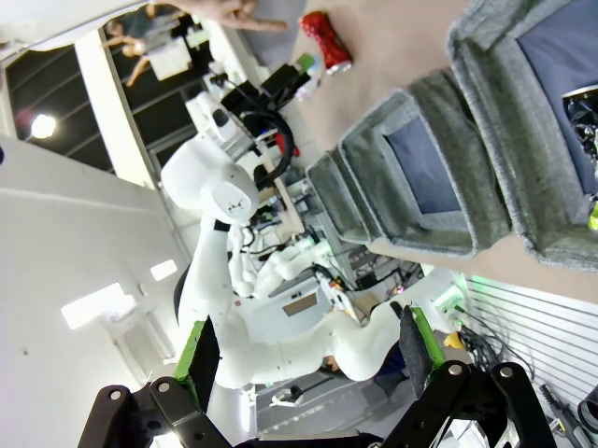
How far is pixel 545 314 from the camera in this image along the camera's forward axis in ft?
1.750

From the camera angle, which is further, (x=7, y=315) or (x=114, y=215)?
(x=114, y=215)

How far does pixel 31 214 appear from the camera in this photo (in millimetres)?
1975

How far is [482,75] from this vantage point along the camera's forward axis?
0.843 ft

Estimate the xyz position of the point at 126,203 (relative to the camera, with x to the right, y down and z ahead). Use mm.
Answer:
(-2198, -410, 4092)

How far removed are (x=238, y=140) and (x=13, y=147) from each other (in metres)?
2.562

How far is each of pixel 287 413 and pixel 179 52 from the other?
498.7cm

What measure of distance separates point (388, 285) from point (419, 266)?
0.300 metres

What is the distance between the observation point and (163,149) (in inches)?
223.59

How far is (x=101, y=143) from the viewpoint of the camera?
5.013 metres

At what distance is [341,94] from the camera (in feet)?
2.262

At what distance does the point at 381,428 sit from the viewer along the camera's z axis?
337.8 cm

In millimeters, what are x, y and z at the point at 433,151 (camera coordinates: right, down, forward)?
(207, -124, 476)

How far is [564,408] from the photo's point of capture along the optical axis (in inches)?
20.26

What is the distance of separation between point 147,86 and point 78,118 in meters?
1.384

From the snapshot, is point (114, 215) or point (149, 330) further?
point (114, 215)

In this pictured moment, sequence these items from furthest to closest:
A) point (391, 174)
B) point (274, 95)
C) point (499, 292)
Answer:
point (499, 292) > point (391, 174) > point (274, 95)

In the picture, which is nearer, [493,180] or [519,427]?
[519,427]

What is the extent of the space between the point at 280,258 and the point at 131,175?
4.003 m

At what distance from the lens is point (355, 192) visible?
2.259 ft

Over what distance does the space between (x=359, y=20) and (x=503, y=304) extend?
0.670m

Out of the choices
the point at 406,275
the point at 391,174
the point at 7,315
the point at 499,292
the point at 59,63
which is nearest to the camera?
the point at 391,174

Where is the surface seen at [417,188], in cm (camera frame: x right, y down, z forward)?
(21.5, -8.1, 57.2)
